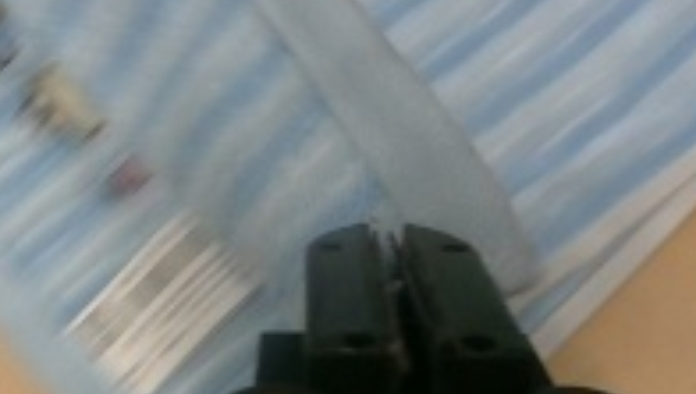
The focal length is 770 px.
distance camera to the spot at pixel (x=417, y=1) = 21.5 centimeters
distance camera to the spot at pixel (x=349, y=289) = 9.3 centimeters
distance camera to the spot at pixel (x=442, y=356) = 7.8 centimeters
